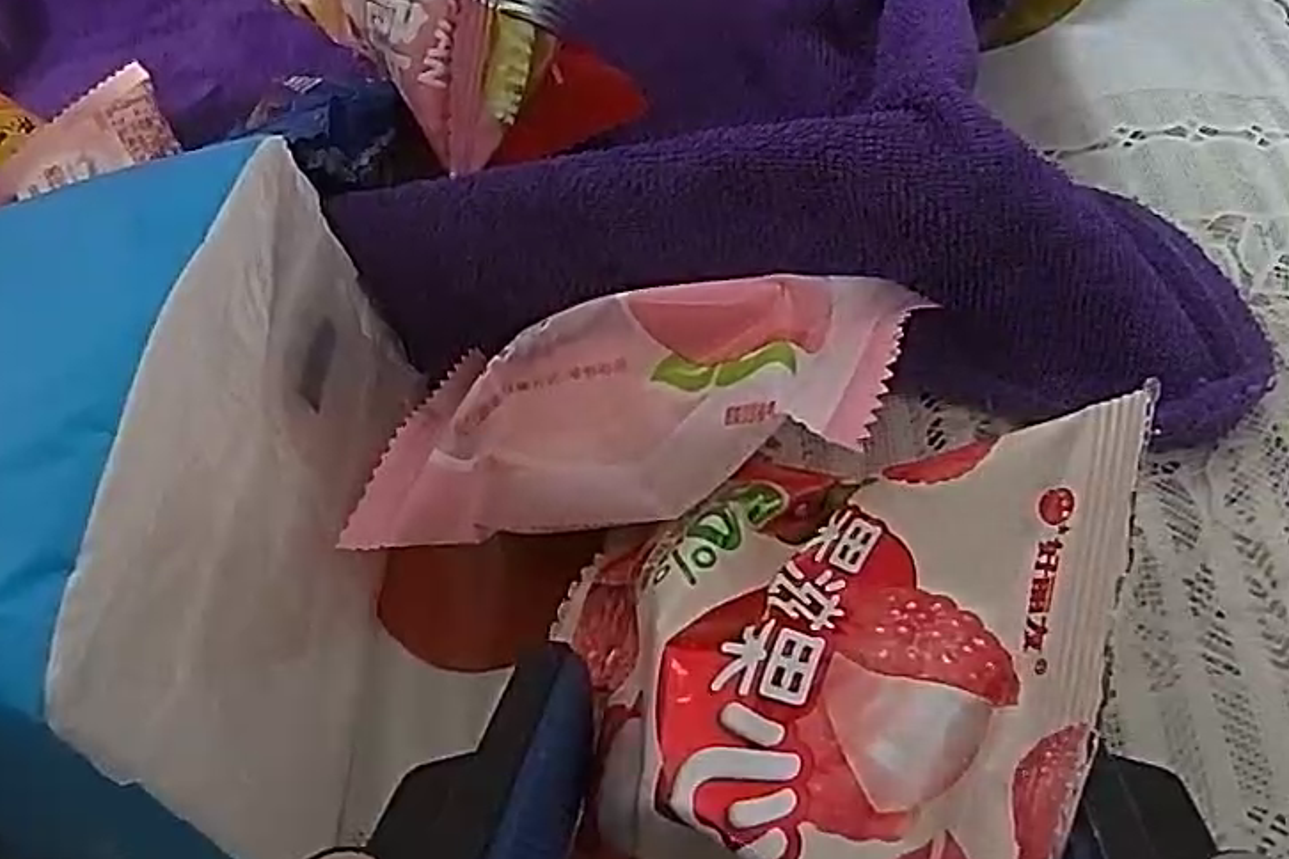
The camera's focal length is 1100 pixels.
Measured across, the pale pink packet seen at (638,398) comes to 2.7 cm.
Measured from the camera, the farther of the pale pink packet seen at (638,398) and the lychee snack packet seen at (844,678) is the pale pink packet.
In the real scene, the pale pink packet seen at (638,398) and the lychee snack packet seen at (844,678) are separated by 4.3 cm, point to point.
